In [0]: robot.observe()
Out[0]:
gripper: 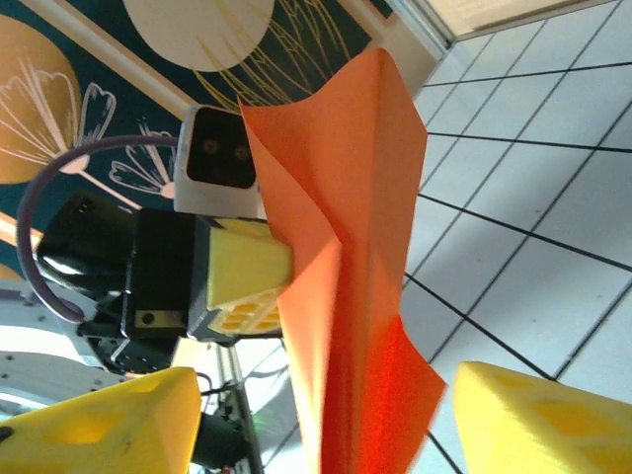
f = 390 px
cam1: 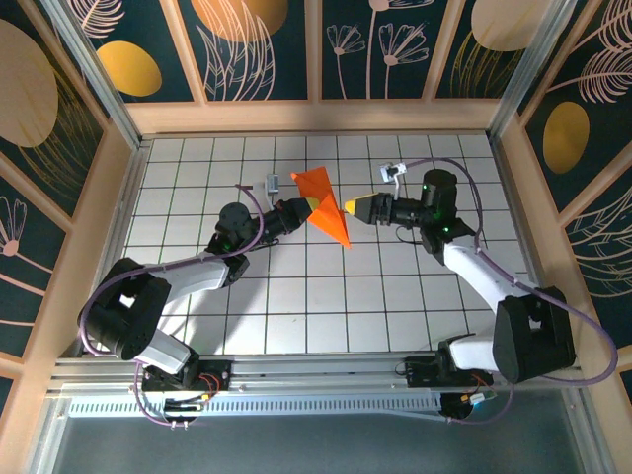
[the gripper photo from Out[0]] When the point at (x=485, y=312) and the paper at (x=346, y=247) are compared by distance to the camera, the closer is the paper at (x=346, y=247).
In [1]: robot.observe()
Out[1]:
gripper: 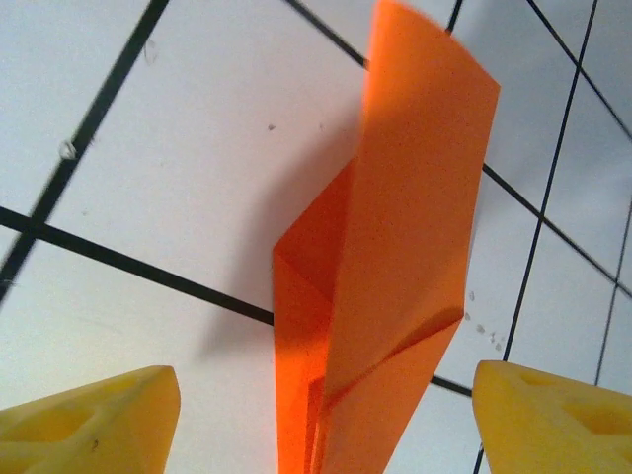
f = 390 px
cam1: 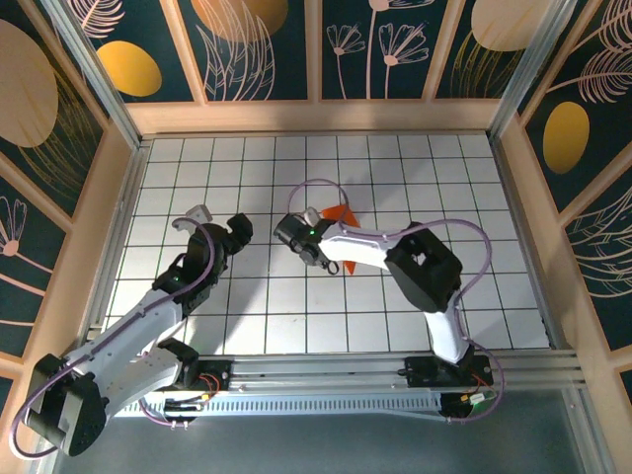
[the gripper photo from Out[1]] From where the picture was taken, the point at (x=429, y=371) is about 0.163 meters away.
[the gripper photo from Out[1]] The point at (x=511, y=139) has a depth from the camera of 0.195 meters.
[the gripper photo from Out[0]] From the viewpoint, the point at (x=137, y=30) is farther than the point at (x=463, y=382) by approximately 0.554 meters.
